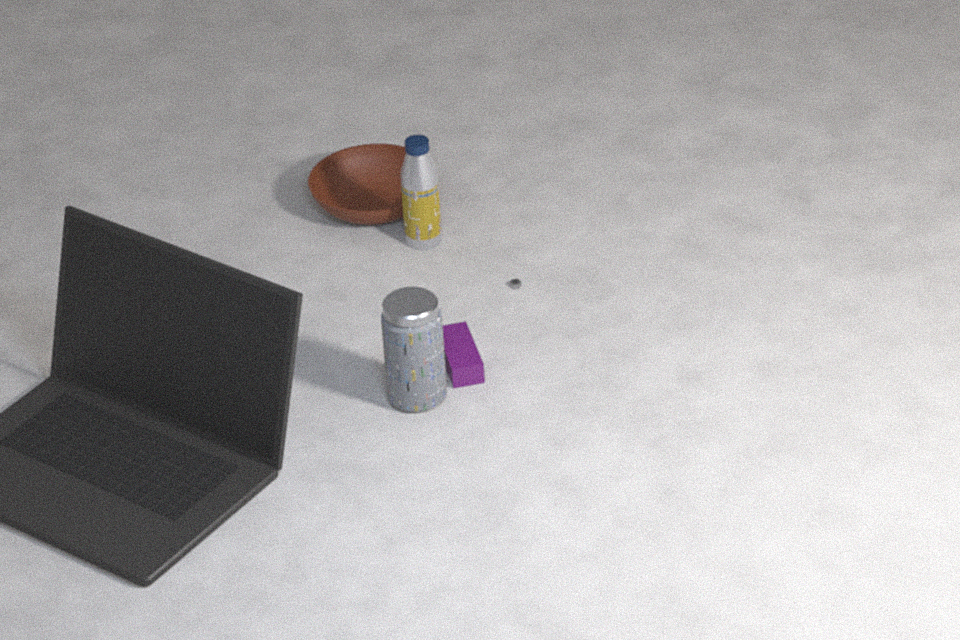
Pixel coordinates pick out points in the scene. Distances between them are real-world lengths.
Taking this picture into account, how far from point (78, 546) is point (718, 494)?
27.46 inches

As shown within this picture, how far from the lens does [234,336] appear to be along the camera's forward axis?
3.198m

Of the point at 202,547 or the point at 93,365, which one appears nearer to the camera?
the point at 202,547

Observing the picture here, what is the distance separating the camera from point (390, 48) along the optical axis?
3.983 m

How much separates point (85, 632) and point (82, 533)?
15.0cm

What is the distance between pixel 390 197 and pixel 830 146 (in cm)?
57.3

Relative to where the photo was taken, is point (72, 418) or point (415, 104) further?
point (415, 104)

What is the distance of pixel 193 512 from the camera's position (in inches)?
124.02

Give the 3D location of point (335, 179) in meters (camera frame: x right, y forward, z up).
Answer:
(-0.185, 3.681, 0.179)

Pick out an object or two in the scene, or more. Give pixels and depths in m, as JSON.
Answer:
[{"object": "block", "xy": [462, 356], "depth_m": 3.336}, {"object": "bottle", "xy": [420, 195], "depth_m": 3.523}]

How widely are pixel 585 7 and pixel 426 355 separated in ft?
3.137

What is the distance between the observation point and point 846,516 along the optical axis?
3.110 meters

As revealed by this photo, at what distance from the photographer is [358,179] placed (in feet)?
12.115

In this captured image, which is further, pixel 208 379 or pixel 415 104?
pixel 415 104

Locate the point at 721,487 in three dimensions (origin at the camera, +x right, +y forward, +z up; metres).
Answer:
(0.265, 3.160, -0.184)

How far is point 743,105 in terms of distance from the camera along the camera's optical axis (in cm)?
381.4

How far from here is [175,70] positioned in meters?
3.962

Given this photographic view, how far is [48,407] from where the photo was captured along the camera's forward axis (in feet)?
10.888
